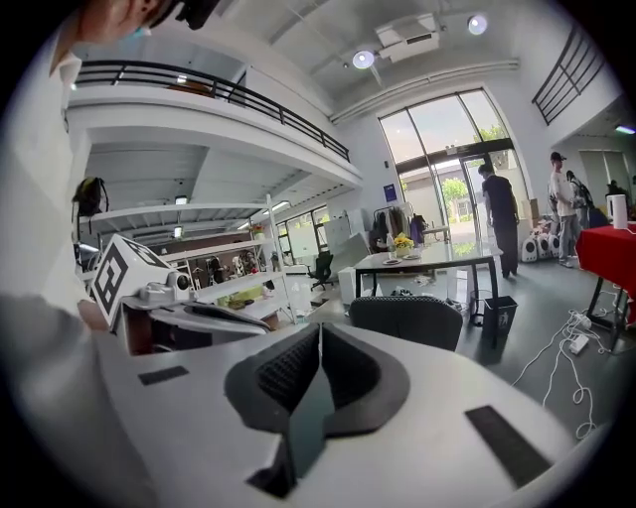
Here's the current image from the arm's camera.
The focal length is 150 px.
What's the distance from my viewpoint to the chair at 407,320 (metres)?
around 0.410 metres
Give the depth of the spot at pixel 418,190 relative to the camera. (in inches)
around 143.4 inches
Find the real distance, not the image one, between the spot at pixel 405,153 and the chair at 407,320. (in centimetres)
around 490.9 centimetres
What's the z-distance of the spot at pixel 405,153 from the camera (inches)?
around 140.6 inches
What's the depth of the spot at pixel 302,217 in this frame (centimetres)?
around 597.0 centimetres
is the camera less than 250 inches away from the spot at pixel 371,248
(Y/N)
Y
